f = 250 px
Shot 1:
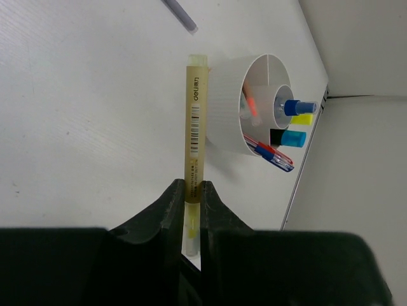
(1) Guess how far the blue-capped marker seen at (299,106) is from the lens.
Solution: 33.6 centimeters.
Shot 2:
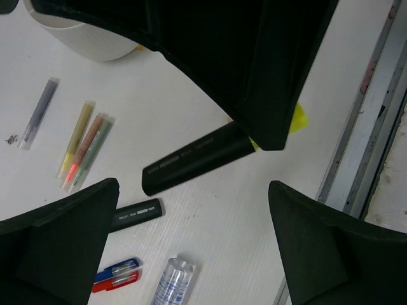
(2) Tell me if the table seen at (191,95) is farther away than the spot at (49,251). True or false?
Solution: True.
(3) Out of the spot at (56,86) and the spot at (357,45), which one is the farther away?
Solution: The spot at (56,86).
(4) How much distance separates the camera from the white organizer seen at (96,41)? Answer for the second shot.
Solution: 30.0 centimeters.
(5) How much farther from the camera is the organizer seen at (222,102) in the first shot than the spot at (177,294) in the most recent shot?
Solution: 4.4 centimeters.
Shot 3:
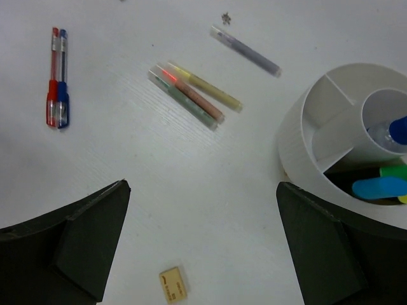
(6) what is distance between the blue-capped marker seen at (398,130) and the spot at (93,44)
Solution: 37.5 centimeters.
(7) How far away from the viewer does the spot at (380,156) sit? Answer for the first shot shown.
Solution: 69.5 centimeters.
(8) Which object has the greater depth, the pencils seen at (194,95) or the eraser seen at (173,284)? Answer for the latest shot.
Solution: The pencils.
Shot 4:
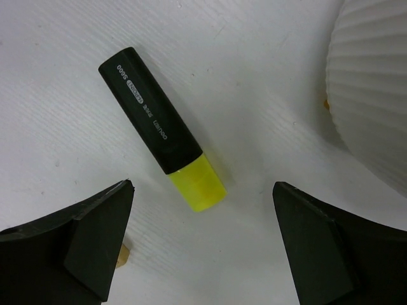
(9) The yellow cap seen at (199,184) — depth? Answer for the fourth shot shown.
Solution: 15.3 centimeters.
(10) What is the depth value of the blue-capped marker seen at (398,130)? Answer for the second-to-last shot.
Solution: 20.8 centimeters.
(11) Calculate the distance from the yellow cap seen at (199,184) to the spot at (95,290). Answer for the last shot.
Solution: 7.7 centimeters.
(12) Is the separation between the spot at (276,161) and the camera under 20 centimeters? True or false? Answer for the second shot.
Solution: False.
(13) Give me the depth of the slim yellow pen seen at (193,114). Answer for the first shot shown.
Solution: 12.9 centimeters.
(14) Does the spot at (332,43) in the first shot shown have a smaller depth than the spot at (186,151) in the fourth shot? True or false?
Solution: False.
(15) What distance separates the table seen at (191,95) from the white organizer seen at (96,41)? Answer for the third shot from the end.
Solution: 13.3 centimeters.
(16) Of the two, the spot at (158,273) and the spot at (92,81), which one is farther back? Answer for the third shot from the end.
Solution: The spot at (92,81).
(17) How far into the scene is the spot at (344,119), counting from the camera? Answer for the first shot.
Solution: 79.6 centimeters.
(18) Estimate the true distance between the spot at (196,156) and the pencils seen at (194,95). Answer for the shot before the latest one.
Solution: 8.1 centimeters.
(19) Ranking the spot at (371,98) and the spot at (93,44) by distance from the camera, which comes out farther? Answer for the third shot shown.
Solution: The spot at (93,44).
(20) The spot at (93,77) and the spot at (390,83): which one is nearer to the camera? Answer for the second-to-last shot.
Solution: The spot at (390,83).
